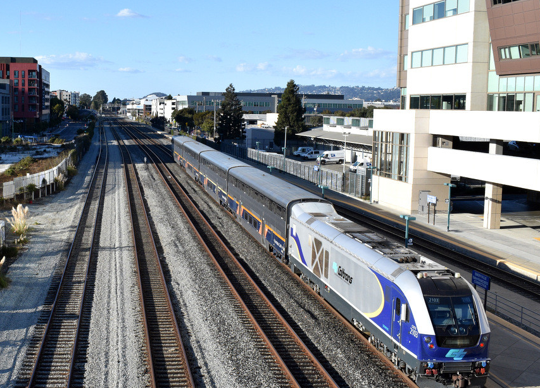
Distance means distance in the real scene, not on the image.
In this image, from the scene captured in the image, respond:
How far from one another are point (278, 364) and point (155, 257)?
13.4 metres

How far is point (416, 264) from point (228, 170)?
75.2ft

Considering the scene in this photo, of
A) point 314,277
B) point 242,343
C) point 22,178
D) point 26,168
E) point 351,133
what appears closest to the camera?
point 242,343

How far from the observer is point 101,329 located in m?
18.1

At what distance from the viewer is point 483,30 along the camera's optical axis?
3849 cm

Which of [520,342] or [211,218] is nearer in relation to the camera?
[520,342]

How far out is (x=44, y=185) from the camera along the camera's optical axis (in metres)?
46.5

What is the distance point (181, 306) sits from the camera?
20.4 m

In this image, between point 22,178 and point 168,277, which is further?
point 22,178

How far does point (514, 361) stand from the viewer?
15703 millimetres

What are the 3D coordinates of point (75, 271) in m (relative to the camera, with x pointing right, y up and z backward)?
(-9.06, -3.60, -25.01)

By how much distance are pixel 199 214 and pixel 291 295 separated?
59.2 ft

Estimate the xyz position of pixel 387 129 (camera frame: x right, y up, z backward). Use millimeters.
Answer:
(9975, 5463, -45190)

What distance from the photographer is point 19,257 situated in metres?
27.4

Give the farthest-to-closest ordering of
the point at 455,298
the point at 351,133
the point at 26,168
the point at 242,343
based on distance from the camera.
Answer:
the point at 351,133, the point at 26,168, the point at 242,343, the point at 455,298

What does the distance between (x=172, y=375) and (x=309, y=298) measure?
8.05m

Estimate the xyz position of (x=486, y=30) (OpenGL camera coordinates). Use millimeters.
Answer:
(15641, 11792, -38552)

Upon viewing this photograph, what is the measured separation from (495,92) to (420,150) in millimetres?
6828

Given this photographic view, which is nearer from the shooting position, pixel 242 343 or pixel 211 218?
pixel 242 343

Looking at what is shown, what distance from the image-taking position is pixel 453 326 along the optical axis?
43.2 feet

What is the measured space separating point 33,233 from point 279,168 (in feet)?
134

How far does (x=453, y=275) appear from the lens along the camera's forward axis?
14.3 metres

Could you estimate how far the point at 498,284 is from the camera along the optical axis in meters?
24.2
